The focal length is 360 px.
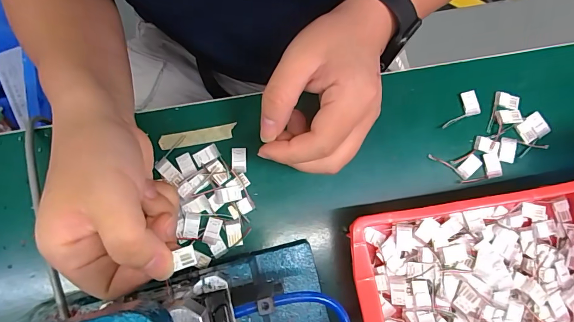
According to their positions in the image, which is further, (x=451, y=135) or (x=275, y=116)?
(x=451, y=135)

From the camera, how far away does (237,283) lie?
0.252 metres

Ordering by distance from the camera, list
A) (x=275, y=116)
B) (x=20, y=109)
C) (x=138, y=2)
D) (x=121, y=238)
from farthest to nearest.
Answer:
1. (x=20, y=109)
2. (x=138, y=2)
3. (x=275, y=116)
4. (x=121, y=238)

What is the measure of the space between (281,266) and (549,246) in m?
0.206

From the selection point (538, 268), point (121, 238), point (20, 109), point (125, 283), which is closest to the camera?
point (121, 238)

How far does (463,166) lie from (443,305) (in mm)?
111

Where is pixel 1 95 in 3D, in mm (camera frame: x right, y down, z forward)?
(-640, -147, 802)

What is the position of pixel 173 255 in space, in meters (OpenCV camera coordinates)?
(-0.066, 0.055, 0.209)

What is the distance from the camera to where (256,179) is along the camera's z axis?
0.967ft

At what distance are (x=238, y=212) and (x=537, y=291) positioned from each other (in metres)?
0.231

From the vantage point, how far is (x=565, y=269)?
27.2 cm

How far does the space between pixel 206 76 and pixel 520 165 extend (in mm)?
376

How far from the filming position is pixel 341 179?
0.294m

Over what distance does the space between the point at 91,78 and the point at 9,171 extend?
0.417 ft

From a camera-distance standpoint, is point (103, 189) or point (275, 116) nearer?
point (103, 189)

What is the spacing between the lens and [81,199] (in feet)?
0.626

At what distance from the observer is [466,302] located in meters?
0.262

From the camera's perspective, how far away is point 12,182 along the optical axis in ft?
0.964

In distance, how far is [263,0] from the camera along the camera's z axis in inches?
13.35

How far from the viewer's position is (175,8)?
0.355 metres

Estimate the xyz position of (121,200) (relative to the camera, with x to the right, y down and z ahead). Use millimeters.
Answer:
(-88, 21, 191)

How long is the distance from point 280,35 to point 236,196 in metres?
0.189

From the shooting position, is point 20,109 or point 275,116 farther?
point 20,109
